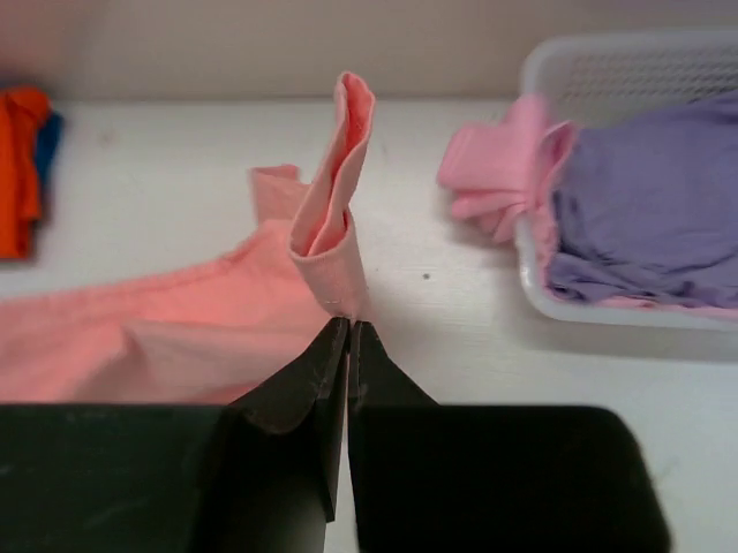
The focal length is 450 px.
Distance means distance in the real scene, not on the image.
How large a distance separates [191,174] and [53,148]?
0.218m

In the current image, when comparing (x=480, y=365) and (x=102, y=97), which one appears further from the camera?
(x=102, y=97)

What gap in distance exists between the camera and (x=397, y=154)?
53.6 cm

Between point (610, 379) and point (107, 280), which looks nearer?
point (610, 379)

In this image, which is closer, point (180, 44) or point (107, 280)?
point (180, 44)

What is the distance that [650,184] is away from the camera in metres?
0.453

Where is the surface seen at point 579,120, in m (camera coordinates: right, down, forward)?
(0.235, -0.183, 0.501)

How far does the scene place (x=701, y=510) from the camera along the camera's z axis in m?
0.419

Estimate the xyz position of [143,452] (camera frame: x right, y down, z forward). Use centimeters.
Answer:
(-1.6, 1.2, 3.2)

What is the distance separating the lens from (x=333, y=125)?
0.558m

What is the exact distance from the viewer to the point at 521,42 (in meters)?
0.452

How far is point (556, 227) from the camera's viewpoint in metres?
0.396

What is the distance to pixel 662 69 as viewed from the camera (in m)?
0.441

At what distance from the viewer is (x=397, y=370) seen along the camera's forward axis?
0.326 feet

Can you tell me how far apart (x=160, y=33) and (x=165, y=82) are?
93 millimetres

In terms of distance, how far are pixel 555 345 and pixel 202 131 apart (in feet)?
1.646

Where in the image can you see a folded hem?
[333, 207]

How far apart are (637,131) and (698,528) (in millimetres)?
395
